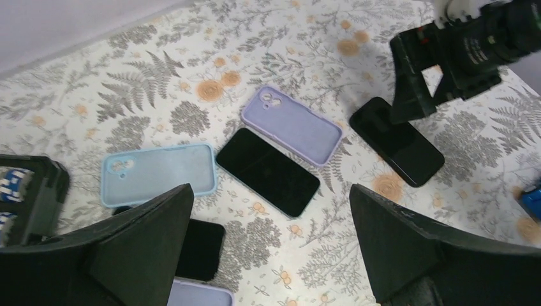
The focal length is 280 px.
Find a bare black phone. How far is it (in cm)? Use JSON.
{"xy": [397, 141], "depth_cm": 42.6}
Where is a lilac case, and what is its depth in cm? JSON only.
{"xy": [286, 121], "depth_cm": 43.0}
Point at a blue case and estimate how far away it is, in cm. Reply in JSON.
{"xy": [141, 172], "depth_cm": 38.0}
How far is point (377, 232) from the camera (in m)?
0.108
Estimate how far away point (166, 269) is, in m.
0.116
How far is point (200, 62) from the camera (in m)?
0.458
